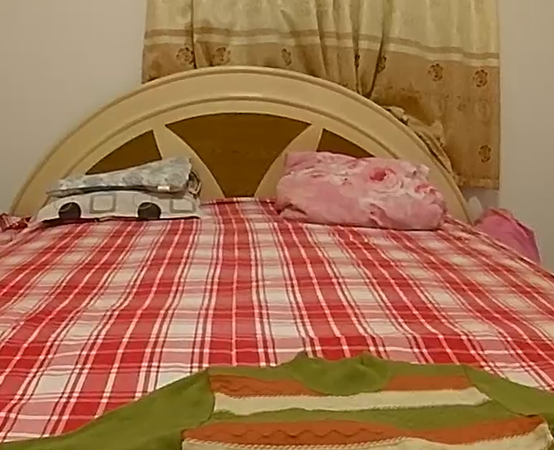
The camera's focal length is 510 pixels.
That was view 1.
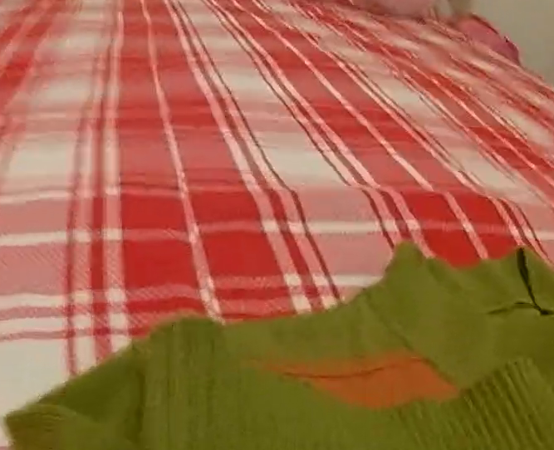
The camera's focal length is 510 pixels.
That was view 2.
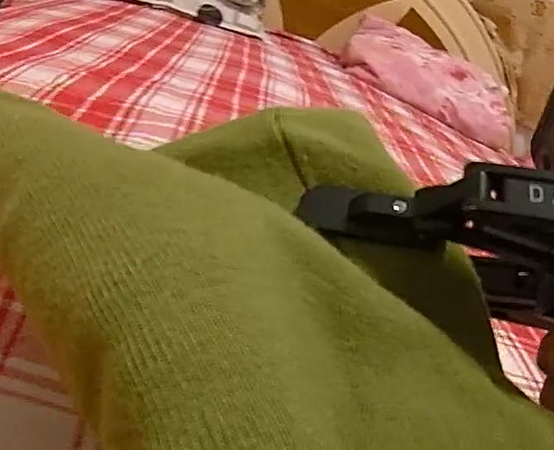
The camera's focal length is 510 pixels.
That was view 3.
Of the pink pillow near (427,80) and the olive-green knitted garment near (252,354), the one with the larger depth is the pink pillow.
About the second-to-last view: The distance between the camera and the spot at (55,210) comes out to 22.5 cm.
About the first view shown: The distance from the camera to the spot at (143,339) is 67.9 cm.
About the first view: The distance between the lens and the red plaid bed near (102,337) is 68.2 cm.
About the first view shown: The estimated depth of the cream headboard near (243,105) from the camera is 177.7 cm.
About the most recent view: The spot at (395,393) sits 12.7 cm from the camera.
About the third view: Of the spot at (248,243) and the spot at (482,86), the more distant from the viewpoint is the spot at (482,86).
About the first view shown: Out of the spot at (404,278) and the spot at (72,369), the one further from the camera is the spot at (404,278).
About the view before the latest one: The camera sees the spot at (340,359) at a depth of 16.8 cm.
